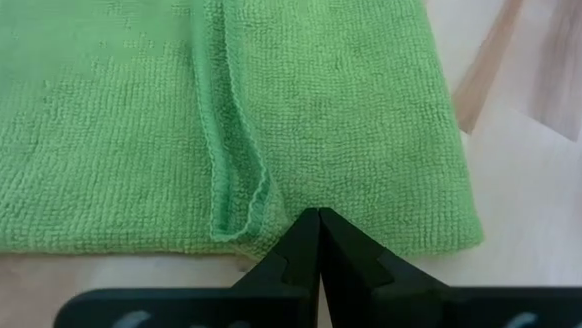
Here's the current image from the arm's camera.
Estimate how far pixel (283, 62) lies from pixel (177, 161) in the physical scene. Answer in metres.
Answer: Around 0.055 metres, point to point.
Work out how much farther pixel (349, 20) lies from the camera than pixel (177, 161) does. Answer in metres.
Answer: Around 0.028 metres deeper.
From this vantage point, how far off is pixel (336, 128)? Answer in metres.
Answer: That's 0.119 metres.
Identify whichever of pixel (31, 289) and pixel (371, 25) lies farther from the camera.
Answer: Pixel (371, 25) is farther.
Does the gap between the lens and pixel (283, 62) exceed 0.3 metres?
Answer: No.
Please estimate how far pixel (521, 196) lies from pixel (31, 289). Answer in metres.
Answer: Around 0.167 metres.
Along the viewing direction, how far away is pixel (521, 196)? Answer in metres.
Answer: 0.122 metres or so.
